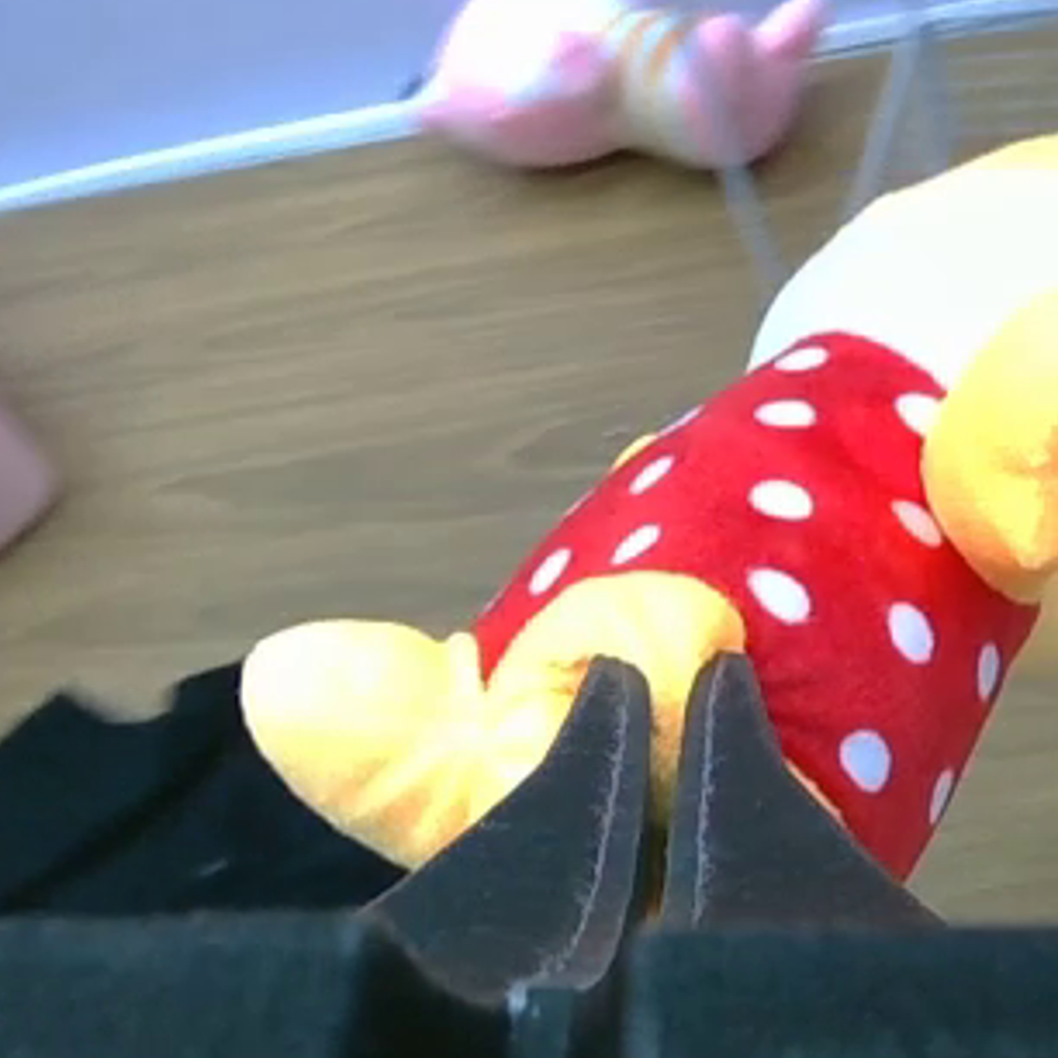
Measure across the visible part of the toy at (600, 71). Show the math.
Actual size: about 17.5 cm
Opposite edges: (442, 51), (795, 96)
Size in the image = sqrt((795 - 442)^2 + (96 - 51)^2) = 356 px
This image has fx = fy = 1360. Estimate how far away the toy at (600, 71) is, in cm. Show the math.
Distance from the camera = focal length * actual size / size in the image = 1360 * 17.5 / 356 = 66.9 cm
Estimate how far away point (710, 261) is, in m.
0.63
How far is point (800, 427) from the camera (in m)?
0.18
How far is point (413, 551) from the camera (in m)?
0.58
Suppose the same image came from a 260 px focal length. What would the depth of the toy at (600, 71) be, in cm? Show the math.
Distance from the camera = focal length * actual size / size in the image = 260 * 17.5 / 356 = 12.8 cm
